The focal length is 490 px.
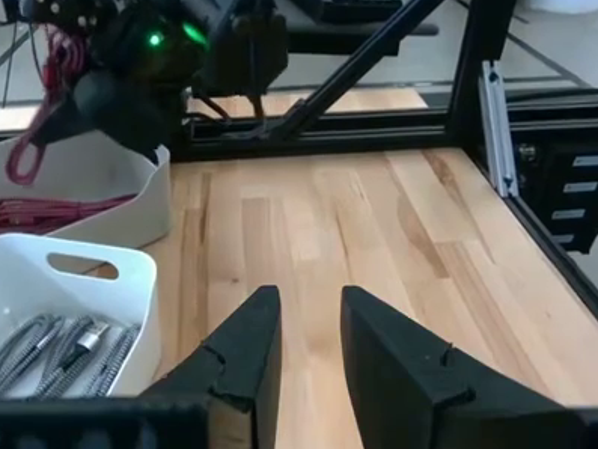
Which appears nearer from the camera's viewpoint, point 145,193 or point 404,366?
point 404,366

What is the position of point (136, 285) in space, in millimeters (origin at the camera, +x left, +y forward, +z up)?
(115, 337, -43)

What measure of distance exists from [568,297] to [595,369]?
7.2 cm

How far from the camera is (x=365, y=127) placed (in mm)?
625

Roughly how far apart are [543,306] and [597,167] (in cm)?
33.2

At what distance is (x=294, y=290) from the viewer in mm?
416

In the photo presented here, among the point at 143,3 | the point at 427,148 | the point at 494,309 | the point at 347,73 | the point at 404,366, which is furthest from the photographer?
the point at 427,148

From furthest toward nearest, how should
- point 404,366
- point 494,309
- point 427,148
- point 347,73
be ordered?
point 427,148 → point 347,73 → point 494,309 → point 404,366

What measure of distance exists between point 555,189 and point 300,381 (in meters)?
0.482

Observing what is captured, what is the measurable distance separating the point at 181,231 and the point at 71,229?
113 millimetres

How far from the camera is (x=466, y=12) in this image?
0.543 metres

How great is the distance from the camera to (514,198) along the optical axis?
0.526m

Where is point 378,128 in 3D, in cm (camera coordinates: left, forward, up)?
(-10.0, 62.6, 12.1)

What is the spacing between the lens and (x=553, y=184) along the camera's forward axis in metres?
0.651

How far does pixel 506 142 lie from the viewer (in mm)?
545

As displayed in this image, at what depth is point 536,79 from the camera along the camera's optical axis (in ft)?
9.263

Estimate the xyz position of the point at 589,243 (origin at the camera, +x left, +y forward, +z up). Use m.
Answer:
(-0.412, 0.718, -0.027)

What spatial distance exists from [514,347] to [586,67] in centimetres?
317.8

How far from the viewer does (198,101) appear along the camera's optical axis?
2.153ft

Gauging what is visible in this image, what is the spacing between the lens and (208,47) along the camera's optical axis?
0.314 m

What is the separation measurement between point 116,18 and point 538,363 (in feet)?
1.240

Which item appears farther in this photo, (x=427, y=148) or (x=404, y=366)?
(x=427, y=148)
